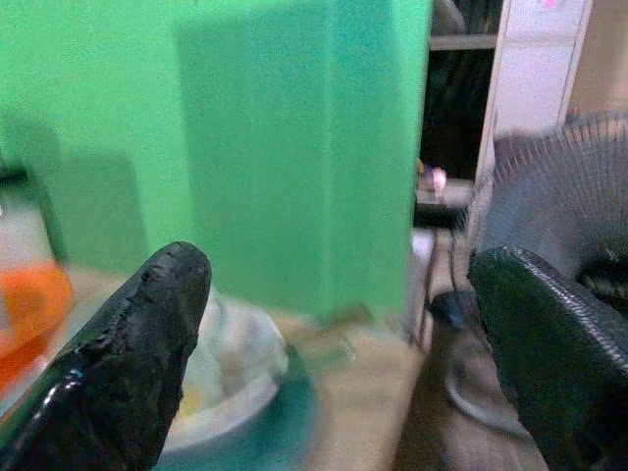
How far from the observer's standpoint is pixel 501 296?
0.086 metres

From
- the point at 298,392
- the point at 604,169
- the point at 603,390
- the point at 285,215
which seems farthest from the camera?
the point at 604,169

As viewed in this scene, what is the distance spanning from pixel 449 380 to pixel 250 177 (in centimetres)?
56.9

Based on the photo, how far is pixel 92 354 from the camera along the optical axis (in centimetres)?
5.8

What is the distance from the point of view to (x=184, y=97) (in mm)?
422

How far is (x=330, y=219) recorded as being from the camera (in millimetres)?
393

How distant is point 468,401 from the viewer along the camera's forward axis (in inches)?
27.05

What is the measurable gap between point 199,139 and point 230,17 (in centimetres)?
12.7

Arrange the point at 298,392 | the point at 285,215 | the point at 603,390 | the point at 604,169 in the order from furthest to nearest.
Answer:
1. the point at 604,169
2. the point at 285,215
3. the point at 298,392
4. the point at 603,390

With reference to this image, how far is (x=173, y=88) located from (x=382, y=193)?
0.832 feet

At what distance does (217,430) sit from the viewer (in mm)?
243

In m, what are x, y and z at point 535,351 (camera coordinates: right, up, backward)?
(0.042, -0.023, -0.074)

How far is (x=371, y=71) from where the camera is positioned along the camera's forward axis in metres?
0.335

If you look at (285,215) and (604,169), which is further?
(604,169)

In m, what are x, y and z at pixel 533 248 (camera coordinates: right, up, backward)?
(0.328, -0.027, -0.579)

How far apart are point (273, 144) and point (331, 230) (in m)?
0.103

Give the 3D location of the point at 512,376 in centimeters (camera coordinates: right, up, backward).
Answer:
(4.2, -3.1, -8.2)

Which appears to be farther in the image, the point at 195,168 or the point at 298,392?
the point at 195,168

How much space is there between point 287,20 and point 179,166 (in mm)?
201

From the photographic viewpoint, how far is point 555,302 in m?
0.071

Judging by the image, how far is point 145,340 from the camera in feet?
0.217

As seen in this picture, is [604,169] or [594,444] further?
[604,169]

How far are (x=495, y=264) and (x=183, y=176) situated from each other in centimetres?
41.7
